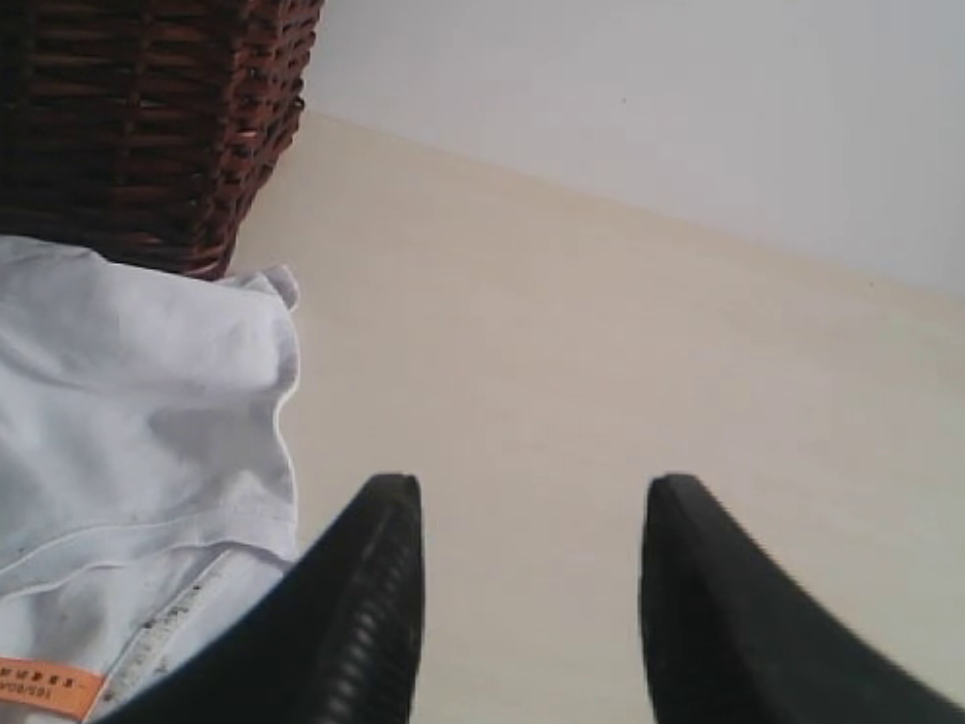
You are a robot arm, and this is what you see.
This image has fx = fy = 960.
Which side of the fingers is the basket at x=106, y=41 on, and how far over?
left: 17.6 cm

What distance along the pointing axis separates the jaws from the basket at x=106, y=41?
~31.7 cm

